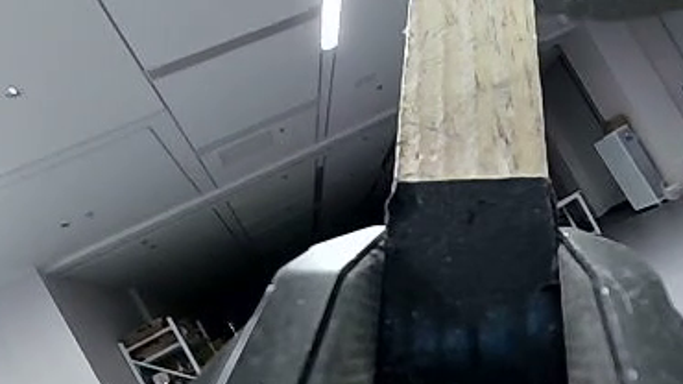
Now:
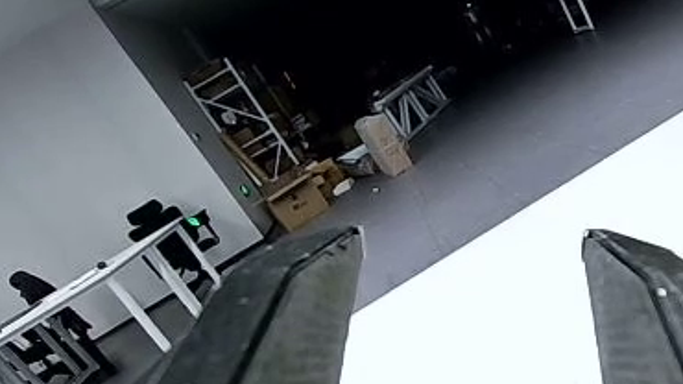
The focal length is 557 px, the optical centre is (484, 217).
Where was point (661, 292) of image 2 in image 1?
on the gripper
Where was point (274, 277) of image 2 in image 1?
on the gripper
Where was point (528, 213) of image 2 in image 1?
out of view
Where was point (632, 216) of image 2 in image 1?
out of view
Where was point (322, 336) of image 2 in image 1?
on the gripper
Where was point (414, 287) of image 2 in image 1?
out of view
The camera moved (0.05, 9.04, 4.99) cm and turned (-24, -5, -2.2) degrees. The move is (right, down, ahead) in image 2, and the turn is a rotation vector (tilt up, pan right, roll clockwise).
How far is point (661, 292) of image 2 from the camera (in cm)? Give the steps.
In image 1: it moves with the camera, so can't triangulate
Depth ≈ 6.8 cm
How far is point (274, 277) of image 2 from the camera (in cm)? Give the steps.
In image 1: it moves with the camera, so can't triangulate
Depth ≈ 7.3 cm
